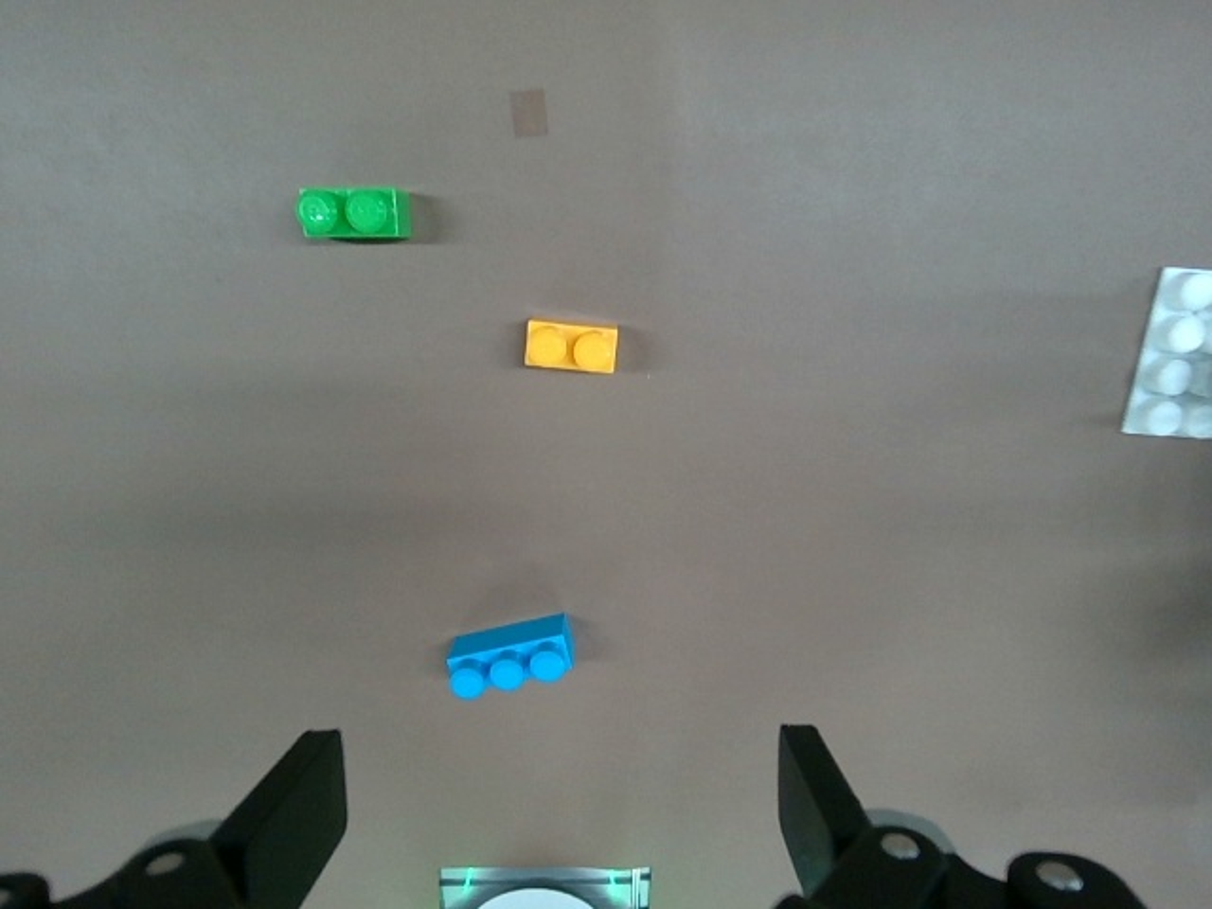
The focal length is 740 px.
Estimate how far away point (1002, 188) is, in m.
0.52
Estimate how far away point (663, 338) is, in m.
0.55
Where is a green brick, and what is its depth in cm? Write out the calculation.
Location: (334, 213)
Edge pixels: (298, 213), (409, 213)
Apparent span = 409 - 298 = 111 px
True span ~ 7.1 cm
Distance from the camera = focal length * true span / apparent span = 740 * 7.1 / 111 = 47.3 cm
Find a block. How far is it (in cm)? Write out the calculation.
Location: (536, 648)
Edge pixels: (449, 671), (573, 644)
Apparent span = sqrt((573 - 449)**2 + (671 - 644)**2) = 127 px
True span ~ 9.8 cm
Distance from the camera = focal length * true span / apparent span = 740 * 9.8 / 127 = 57.1 cm
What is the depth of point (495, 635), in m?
0.59
